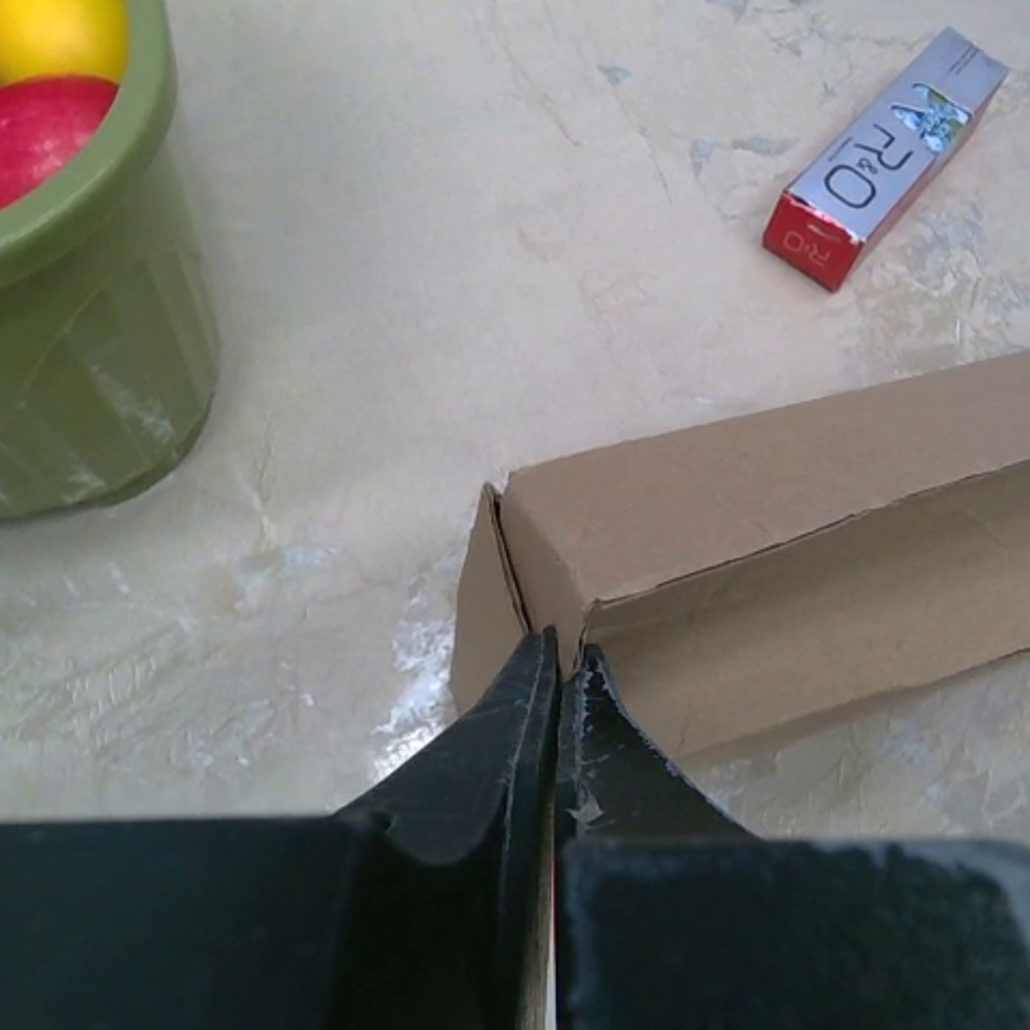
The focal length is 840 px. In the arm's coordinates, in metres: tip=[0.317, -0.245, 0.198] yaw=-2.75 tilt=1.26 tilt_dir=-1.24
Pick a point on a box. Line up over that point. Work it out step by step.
Box: at (722, 552)
Spot straight below the gripper: (564, 659)
Offset right in the image ≈ 0.023 m
Offset up in the image ≈ 0.013 m
Image right, in the arm's axes = (cos(yaw), sin(yaw)) = (cos(-2.75), sin(-2.75)) = (-0.924, -0.382)
Image up, in the arm's axes = (-sin(yaw), cos(yaw)) = (0.382, -0.924)
Move = offset right · image right + offset up · image up = 0.023 · (-0.924, -0.382) + 0.013 · (0.382, -0.924) = (-0.016, -0.021) m
Goal = tip + move = (0.317, -0.245) + (-0.016, -0.021) = (0.301, -0.266) m
Length of the move = √((-0.016)² + (-0.021)²) = 0.026 m
Lined up before the move (within 0.02 m)? 0.026 ≥ 0.02, so no
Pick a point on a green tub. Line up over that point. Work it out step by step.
Green tub: at (65, 344)
Spot straight below the gripper: (564, 659)
Offset right in the image ≈ -0.130 m
Offset up in the image ≈ 0.099 m
Image right, in the arm's axes = (cos(yaw), sin(yaw)) = (cos(-2.75), sin(-2.75)) = (-0.924, -0.382)
Image up, in the arm's axes = (-sin(yaw), cos(yaw)) = (0.382, -0.924)
Move = offset right · image right + offset up · image up = -0.130 · (-0.924, -0.382) + 0.099 · (0.382, -0.924) = (0.158, -0.042) m
Goal = tip + move = (0.317, -0.245) + (0.158, -0.042) = (0.475, -0.287) m
Length of the move = √(0.158² + (-0.042)²) = 0.163 m
Lined up before the move (within 0.02 m)? 0.163 ≥ 0.02, so no
